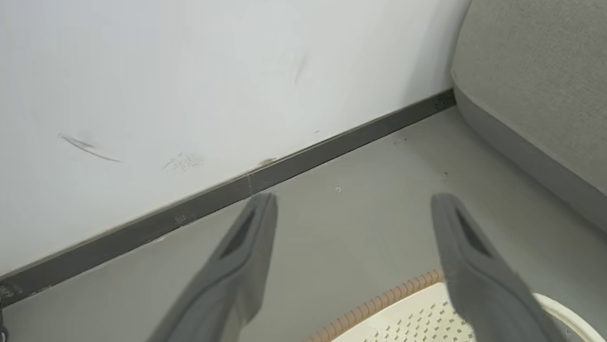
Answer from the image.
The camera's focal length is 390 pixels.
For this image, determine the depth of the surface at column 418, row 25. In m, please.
0.530 m
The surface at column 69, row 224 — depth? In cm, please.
48.1 cm
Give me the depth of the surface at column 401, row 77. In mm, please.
588 mm
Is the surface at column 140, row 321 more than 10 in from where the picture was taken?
Yes
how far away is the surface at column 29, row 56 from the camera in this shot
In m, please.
0.348 m
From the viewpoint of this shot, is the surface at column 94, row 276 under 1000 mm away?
Yes
